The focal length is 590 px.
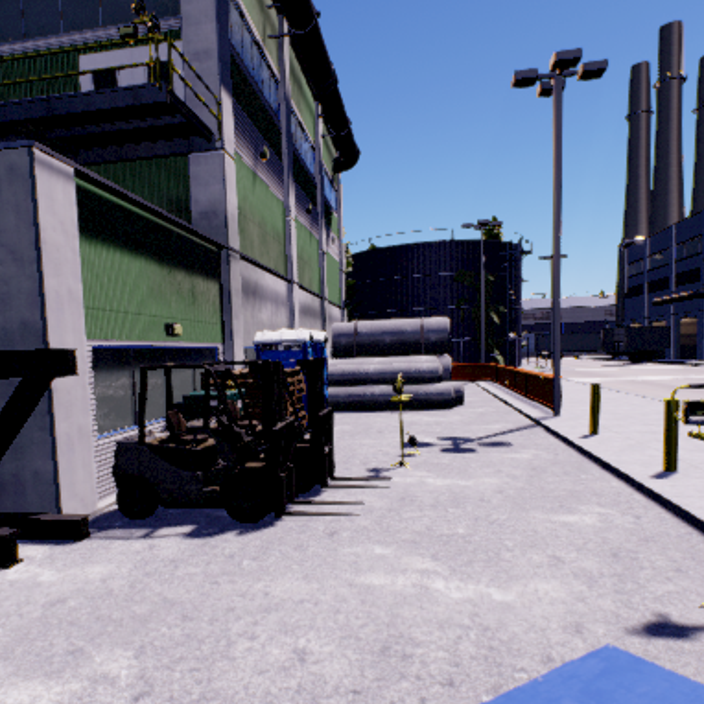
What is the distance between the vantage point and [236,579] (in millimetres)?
5821

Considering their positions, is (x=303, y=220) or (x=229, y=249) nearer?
(x=229, y=249)

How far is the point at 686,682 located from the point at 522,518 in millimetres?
4004

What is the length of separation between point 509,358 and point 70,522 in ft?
184

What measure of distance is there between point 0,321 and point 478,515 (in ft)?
22.9

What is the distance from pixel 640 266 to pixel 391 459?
7970cm

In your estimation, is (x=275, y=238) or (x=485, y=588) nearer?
(x=485, y=588)

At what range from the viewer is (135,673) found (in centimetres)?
402

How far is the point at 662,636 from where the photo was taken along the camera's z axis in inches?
182

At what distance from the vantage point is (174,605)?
520 centimetres

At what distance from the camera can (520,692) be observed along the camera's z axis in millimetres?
3711

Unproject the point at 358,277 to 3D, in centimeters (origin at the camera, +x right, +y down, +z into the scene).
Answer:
(39, -734, 6158)

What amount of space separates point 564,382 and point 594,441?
2138cm

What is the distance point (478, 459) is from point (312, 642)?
26.8 ft

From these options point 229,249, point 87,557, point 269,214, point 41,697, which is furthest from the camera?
point 269,214

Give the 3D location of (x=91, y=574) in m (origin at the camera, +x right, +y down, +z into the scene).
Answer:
(-2.84, 2.42, 5.99)

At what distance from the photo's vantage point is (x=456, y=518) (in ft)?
26.0

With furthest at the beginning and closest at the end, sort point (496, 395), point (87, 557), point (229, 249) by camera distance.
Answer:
point (496, 395) > point (229, 249) > point (87, 557)

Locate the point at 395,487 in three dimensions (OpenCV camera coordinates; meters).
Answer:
(0.70, 2.31, 9.83)

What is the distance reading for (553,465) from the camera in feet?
37.5

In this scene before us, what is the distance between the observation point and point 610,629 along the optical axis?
15.6ft

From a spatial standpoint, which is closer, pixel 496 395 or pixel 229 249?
pixel 229 249

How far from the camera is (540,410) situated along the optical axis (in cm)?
1991
